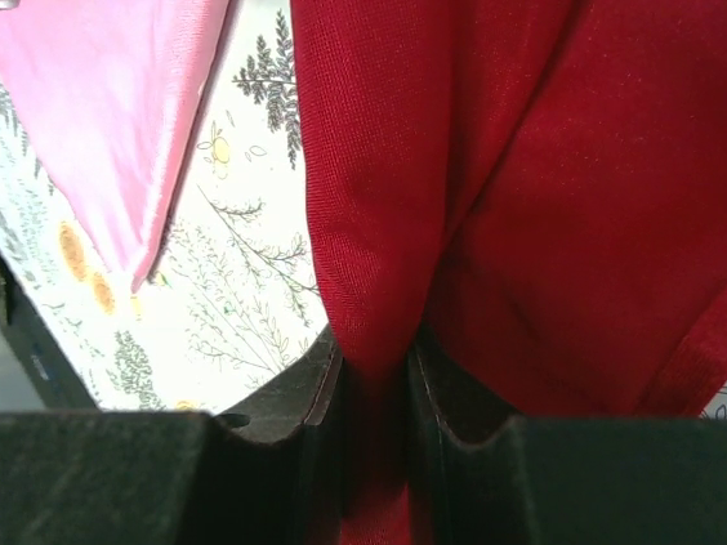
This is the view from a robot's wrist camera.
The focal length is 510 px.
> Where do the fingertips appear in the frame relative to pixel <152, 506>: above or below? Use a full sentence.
The fingertips appear above pixel <152, 506> in the frame.
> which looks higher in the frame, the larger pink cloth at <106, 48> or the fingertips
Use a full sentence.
In the frame, the larger pink cloth at <106, 48> appears higher than the fingertips.
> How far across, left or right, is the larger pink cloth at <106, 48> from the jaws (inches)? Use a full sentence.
To be in line with the larger pink cloth at <106, 48>, the fingertips should slide 4.7 inches left.
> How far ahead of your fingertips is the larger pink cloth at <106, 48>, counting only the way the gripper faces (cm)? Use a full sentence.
Counting only the direction the gripper points, the larger pink cloth at <106, 48> is ahead of the jaw tips by 12.8 centimeters.
